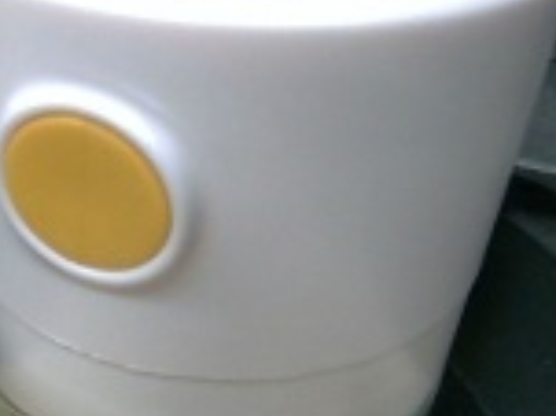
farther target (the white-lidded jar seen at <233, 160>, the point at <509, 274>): The point at <509, 274>
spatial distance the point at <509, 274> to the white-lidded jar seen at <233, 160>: 4 cm
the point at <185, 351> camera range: 7 cm
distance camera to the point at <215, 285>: 6 cm
